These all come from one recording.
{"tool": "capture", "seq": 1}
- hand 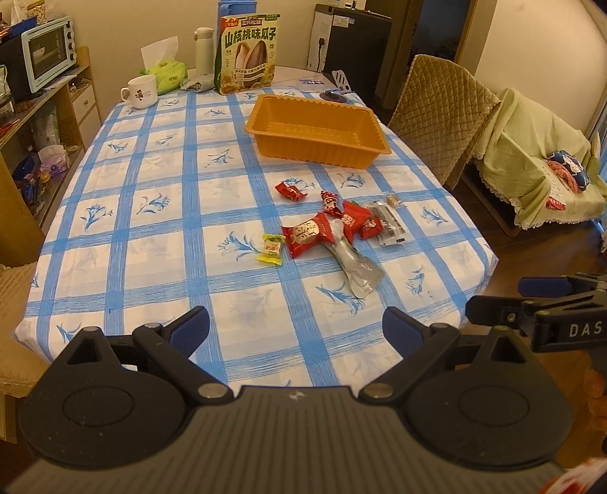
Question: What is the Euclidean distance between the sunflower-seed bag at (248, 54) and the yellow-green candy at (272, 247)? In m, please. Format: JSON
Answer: {"estimate_m": 0.636}

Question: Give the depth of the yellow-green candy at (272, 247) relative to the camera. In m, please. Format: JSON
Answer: {"estimate_m": 0.381}

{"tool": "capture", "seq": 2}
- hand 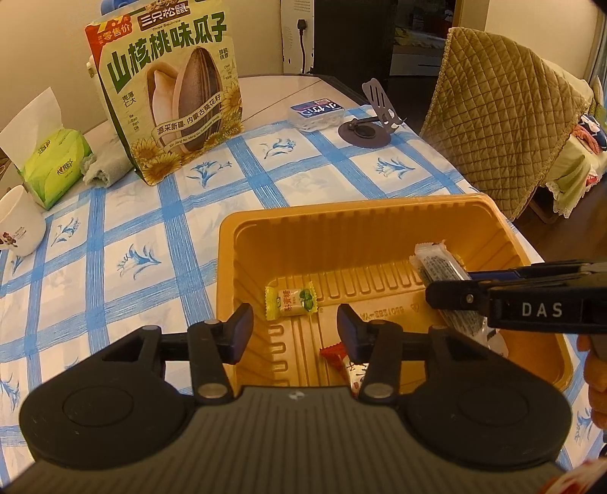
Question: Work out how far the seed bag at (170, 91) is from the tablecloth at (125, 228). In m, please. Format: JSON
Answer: {"estimate_m": 0.185}

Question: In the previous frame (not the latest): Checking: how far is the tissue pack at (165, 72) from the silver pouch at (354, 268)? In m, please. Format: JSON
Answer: {"estimate_m": 0.818}

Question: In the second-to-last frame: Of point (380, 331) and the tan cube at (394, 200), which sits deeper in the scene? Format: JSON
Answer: {"estimate": "tan cube at (394, 200)"}

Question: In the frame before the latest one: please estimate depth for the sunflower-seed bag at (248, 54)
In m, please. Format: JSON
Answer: {"estimate_m": 0.687}

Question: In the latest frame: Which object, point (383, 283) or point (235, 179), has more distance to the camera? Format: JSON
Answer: {"estimate": "point (235, 179)"}

